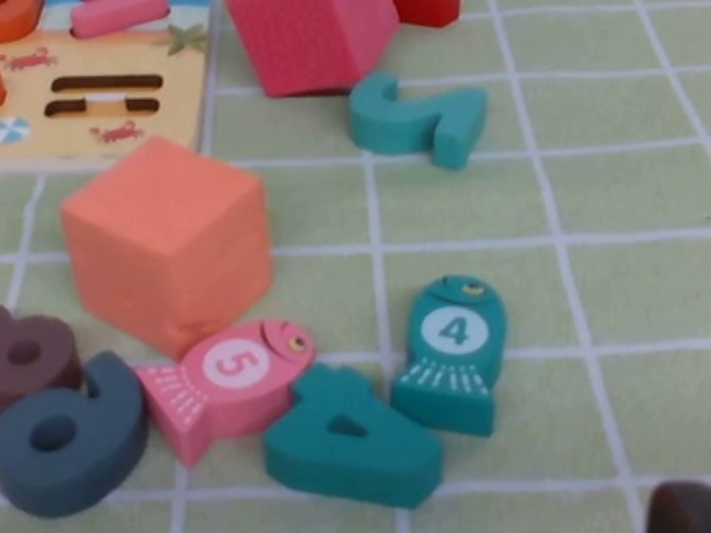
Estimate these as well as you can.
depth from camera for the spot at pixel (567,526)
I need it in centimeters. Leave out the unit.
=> 31.4
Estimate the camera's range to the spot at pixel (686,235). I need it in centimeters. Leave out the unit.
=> 39.7
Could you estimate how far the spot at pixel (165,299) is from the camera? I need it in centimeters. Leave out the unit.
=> 33.1
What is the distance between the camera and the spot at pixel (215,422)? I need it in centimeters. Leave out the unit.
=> 31.9
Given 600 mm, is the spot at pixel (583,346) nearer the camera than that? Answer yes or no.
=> yes
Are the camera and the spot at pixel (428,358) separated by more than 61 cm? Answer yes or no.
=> no
